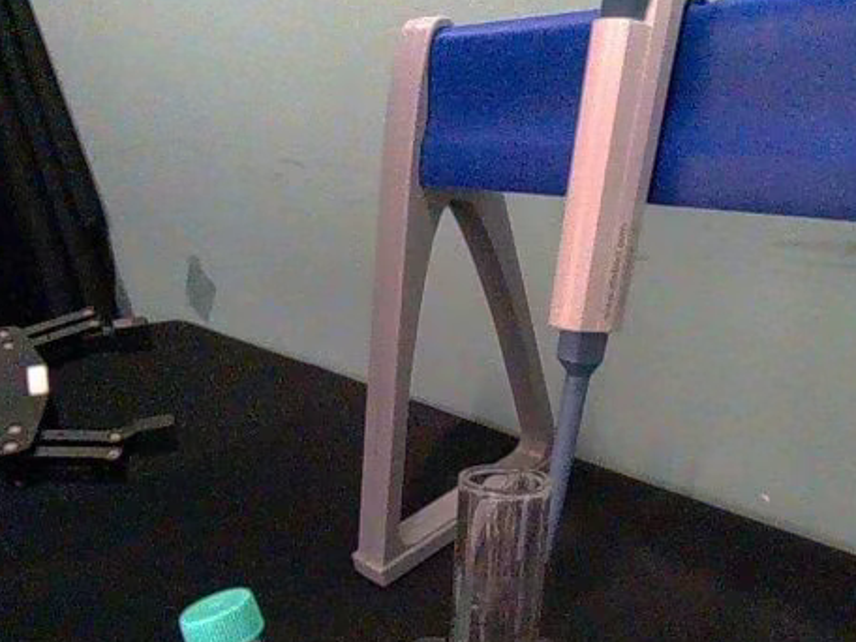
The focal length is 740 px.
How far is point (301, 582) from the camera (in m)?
0.417
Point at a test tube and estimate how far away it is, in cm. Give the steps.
Position in the image: (502, 502)
Endpoints: (451, 636), (535, 641)
Apparent size = √((535 − 451)² + (641 − 636)²) = 84 px
True size ≈ 1.6 cm
Depth = focal length × true size / apparent size = 740 × 1.6 / 84 = 14.1 cm
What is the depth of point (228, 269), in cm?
76.1
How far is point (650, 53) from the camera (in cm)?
23.6
